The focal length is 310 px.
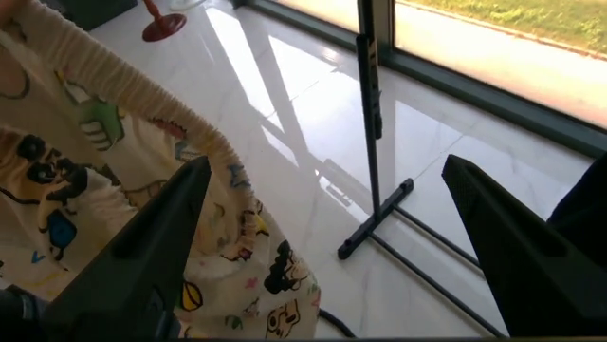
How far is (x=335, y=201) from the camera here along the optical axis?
40.38 inches

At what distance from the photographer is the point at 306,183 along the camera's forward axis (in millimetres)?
1077

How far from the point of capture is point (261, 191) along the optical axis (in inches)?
43.99

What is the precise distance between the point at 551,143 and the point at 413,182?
0.397 meters

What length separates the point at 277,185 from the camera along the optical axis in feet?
3.631

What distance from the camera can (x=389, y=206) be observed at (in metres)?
0.950

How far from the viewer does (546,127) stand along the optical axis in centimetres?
87.5

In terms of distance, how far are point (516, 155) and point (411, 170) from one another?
0.977ft

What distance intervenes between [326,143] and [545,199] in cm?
66.8

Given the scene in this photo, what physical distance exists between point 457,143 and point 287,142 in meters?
0.587

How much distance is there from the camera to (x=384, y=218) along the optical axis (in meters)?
0.963

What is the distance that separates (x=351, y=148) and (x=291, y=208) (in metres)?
0.297

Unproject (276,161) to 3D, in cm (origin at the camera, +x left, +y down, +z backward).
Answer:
(8.8, -3.6, -116.1)

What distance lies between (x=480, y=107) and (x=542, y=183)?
1.002 feet

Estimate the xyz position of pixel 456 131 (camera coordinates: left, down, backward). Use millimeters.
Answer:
(-511, -127, -1002)

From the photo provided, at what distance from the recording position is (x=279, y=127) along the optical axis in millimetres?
1238

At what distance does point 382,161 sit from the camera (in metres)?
1.035

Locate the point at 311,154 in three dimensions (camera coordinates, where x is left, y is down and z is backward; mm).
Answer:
(-42, -59, -1130)
